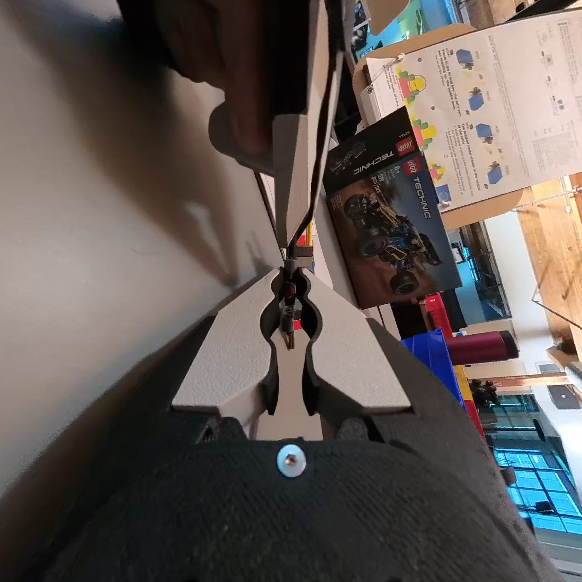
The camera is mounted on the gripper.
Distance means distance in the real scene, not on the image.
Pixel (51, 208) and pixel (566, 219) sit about 7114 millimeters from each other.
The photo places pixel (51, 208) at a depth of 87 millimeters.
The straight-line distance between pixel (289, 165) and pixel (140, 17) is 114 millimeters.
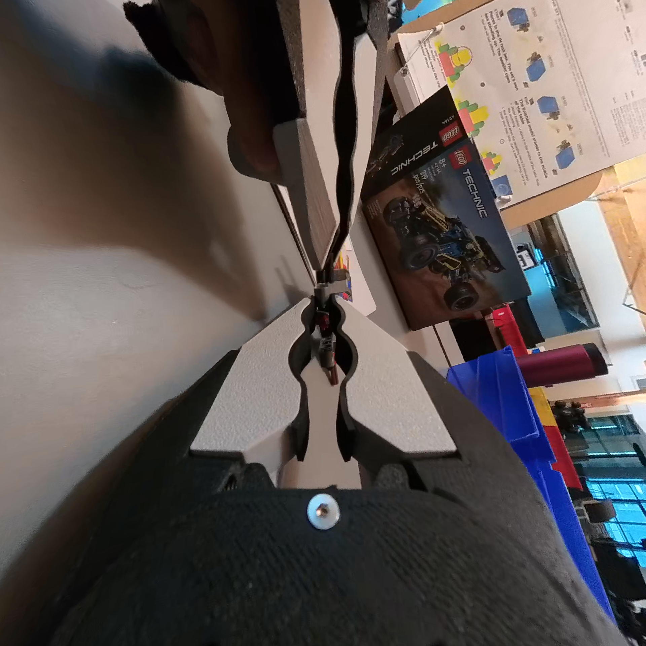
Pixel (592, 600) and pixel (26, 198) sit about 171 millimeters from each other.
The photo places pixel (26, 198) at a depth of 89 millimeters.
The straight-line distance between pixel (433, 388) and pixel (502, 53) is 568 millimeters.
